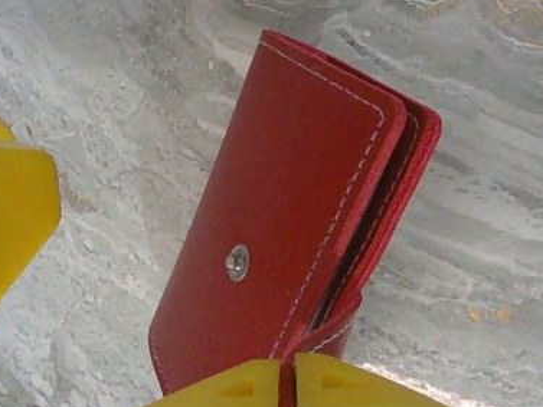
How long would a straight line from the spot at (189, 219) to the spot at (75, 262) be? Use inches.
They're about 2.3 in apart.

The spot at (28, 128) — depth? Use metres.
Depth: 0.224 m.

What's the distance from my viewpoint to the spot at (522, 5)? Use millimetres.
Around 140 mm.

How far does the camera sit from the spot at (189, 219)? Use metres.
The depth is 0.195 m.

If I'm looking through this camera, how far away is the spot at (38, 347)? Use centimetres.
The spot at (38, 347) sits about 23.7 cm away.

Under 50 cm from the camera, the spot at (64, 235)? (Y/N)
Y

